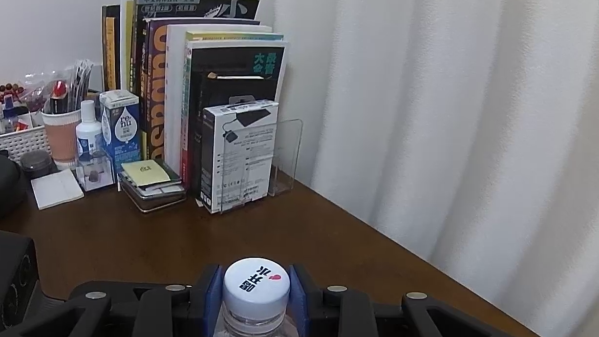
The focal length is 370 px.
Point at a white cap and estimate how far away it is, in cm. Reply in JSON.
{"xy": [256, 294], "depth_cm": 11.9}
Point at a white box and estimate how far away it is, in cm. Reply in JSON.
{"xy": [237, 141], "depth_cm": 47.0}
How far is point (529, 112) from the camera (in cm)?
31.8
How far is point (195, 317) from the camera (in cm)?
8.9
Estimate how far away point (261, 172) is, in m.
0.520
